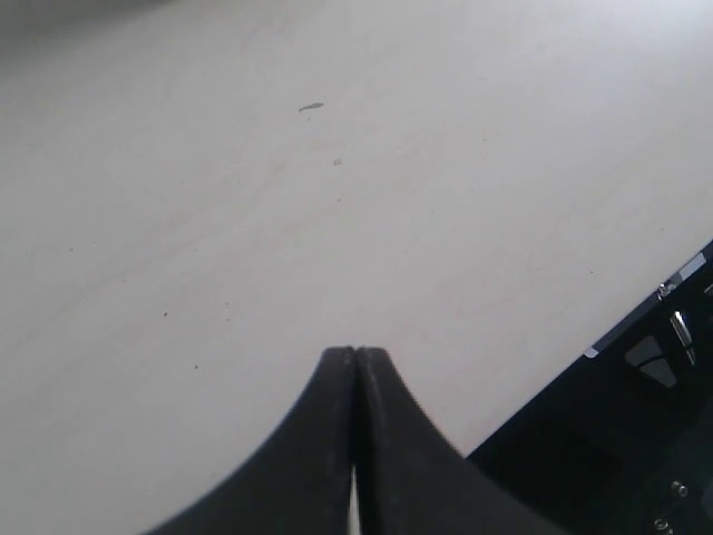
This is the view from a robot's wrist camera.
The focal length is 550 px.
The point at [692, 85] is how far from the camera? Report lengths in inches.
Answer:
Around 15 inches.
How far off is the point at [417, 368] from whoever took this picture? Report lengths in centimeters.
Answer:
Around 31 centimeters.
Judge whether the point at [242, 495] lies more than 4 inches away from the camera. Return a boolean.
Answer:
False
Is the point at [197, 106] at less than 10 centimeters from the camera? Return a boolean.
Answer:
False
